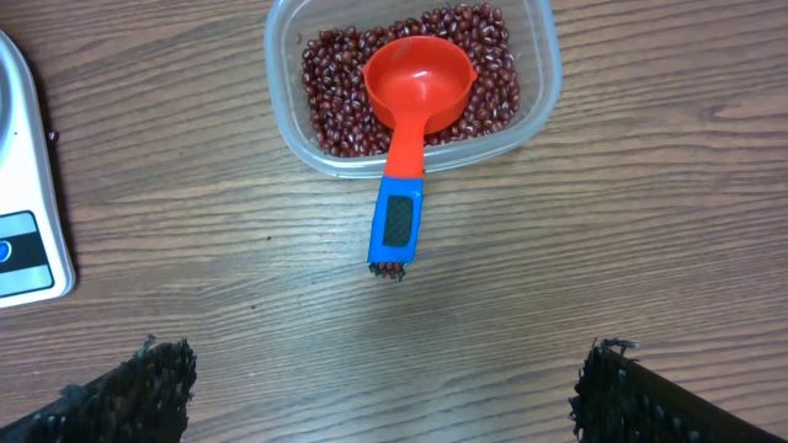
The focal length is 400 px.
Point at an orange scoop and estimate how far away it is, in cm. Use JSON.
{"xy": [420, 74], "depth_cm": 26.4}
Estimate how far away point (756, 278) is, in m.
0.288
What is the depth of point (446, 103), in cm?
25.5
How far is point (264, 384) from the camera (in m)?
0.291
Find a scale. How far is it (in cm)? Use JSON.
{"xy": [37, 270], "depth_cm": 27.6}
